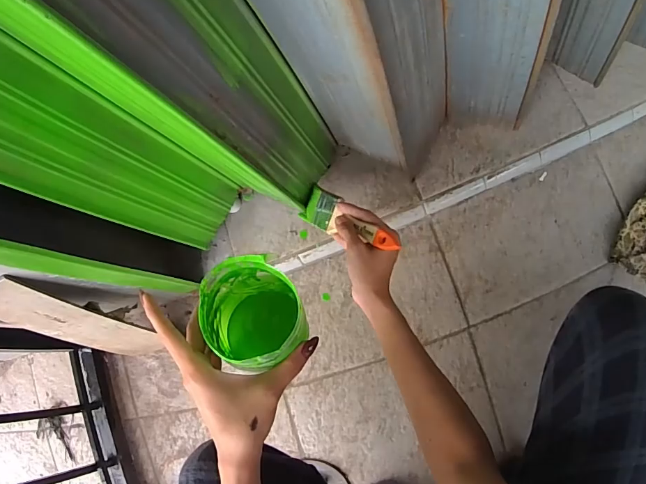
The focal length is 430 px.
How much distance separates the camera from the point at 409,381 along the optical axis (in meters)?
0.427

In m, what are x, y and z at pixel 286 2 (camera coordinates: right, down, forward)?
(-0.024, -0.177, 0.284)

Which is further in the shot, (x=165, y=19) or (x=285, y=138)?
(x=285, y=138)

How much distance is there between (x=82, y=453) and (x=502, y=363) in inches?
30.66

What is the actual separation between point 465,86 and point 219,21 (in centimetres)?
33.4

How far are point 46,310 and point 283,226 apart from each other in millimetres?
363

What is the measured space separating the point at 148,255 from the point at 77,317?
157mm

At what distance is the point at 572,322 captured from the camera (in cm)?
35.6

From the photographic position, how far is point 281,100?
0.422 metres

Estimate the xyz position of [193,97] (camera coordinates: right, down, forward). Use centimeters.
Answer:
(-9.8, -11.0, 30.3)

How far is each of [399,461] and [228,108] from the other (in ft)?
1.764

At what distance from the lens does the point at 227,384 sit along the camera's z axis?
1.007 ft

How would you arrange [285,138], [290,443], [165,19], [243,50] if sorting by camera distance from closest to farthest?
1. [165,19]
2. [243,50]
3. [285,138]
4. [290,443]

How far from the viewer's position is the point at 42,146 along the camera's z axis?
0.306 m

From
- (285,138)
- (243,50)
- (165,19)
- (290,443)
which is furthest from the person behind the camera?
(290,443)

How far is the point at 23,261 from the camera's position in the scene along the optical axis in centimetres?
34.7

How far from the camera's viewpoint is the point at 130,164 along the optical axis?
411mm

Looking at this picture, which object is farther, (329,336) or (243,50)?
(329,336)

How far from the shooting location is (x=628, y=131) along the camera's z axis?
0.545m

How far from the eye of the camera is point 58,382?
2.411 feet

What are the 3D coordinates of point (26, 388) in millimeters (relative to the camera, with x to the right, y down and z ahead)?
(-644, 345, 748)

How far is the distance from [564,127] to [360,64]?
0.405m
